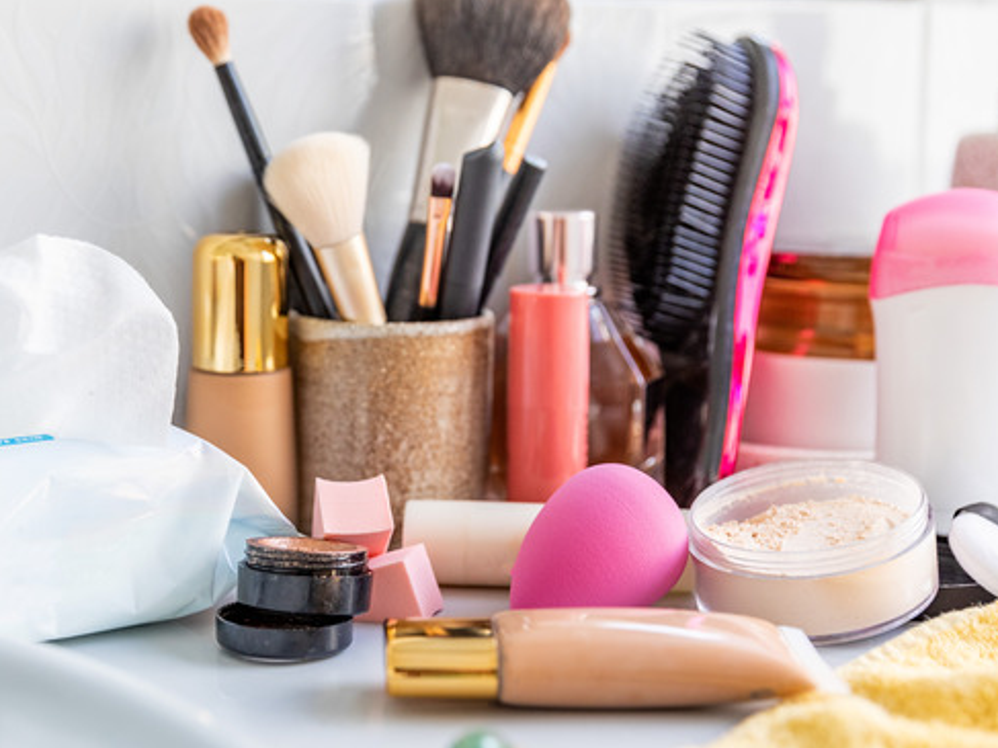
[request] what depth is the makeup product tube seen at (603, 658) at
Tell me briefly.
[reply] Somewhere near 63.1 cm.
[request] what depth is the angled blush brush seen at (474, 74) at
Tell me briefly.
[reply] Somewhere near 82.3 cm.
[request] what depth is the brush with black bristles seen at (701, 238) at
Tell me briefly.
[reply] Somewhere near 83.8 cm.
